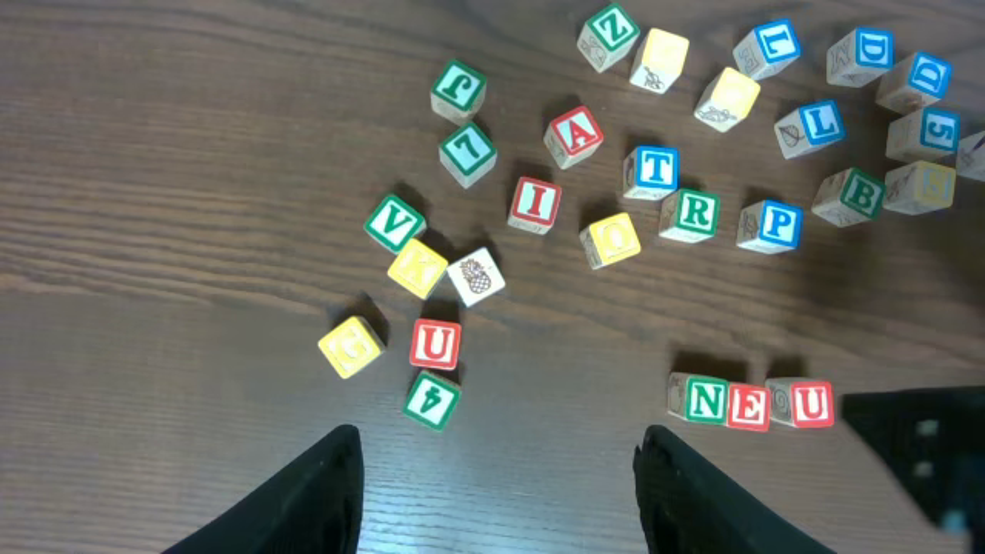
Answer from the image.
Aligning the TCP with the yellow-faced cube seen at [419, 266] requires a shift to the left.
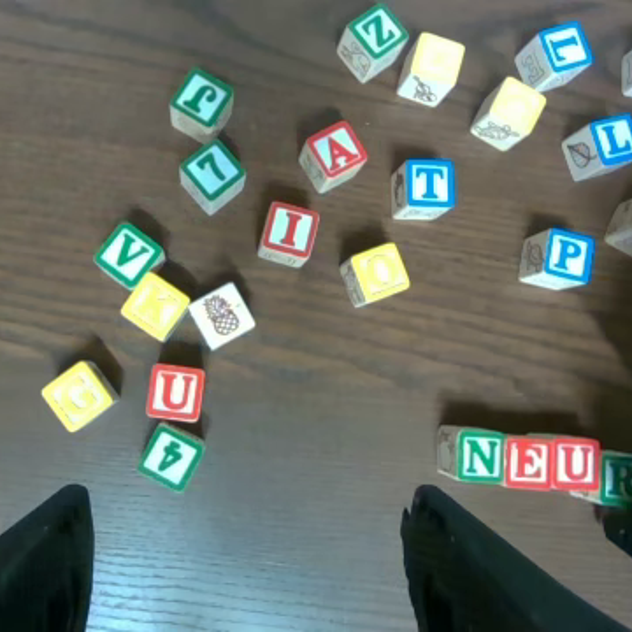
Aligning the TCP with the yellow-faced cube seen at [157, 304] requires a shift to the left.
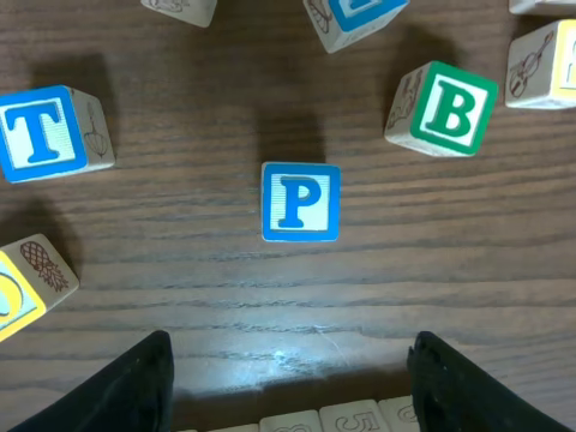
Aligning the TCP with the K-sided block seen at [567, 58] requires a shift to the right.
